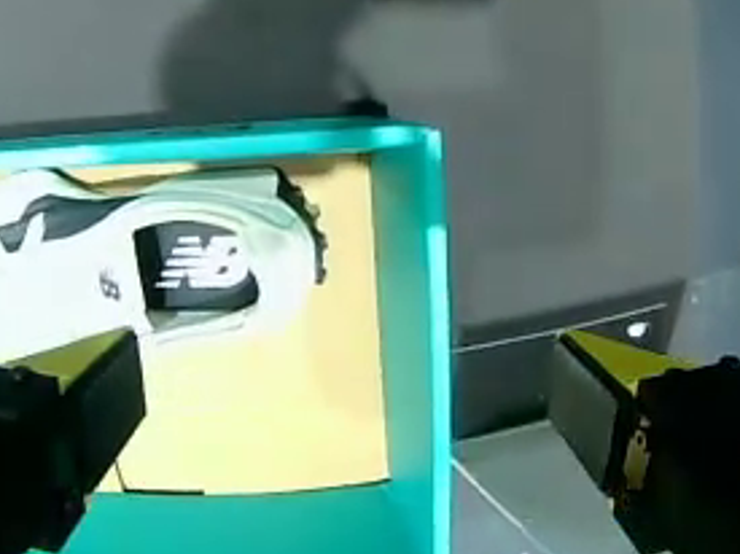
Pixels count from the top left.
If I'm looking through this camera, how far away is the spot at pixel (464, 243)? 40.5 cm
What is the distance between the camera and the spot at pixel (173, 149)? 22.0 cm
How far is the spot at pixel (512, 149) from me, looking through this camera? 39.0 cm
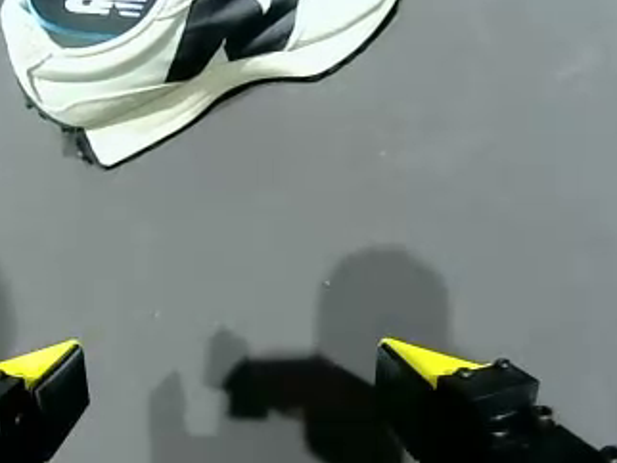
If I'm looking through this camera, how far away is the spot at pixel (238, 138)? 25.4 cm
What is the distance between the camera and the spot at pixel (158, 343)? 21.6 cm
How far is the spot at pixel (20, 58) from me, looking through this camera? 16.0 cm
